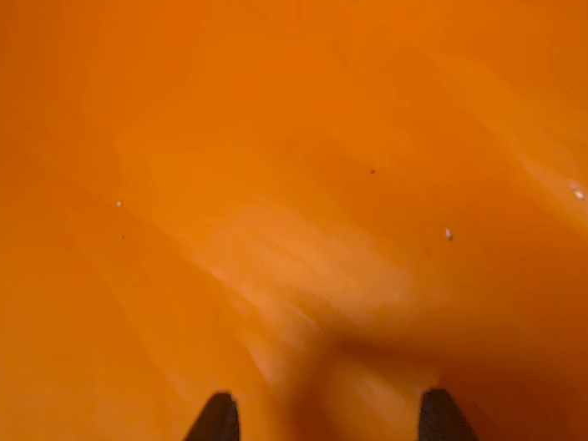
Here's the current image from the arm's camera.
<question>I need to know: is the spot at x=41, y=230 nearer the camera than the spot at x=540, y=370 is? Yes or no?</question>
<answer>no</answer>
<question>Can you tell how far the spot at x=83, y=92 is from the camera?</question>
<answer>13.5 cm</answer>
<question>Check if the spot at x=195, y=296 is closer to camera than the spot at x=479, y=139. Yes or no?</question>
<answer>no</answer>
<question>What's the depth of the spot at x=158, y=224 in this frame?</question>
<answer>12.4 cm</answer>
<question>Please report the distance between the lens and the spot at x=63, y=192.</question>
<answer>13.7 cm</answer>
